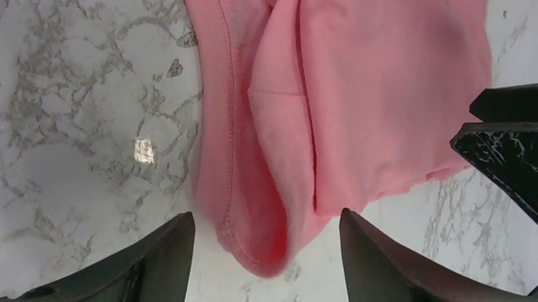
The arm's lateral step to align the jaws with the pink shirt seen at (x=345, y=52) is forty millimetres to the right.
Depth-wise, along the approach, the pink shirt seen at (x=345, y=52) lies in front of the fingers by eighty-four millimetres.
